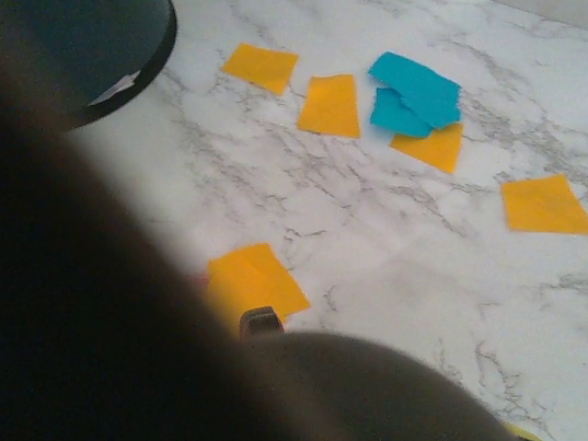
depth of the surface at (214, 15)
About 42.2 cm from the camera.

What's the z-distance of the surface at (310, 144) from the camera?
Somewhere near 34.8 cm.

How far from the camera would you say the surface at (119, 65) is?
Maybe 34.9 cm.

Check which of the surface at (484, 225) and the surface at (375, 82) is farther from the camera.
That would be the surface at (375, 82).

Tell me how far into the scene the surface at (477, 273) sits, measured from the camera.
The camera is 29.5 cm from the surface at (477, 273).

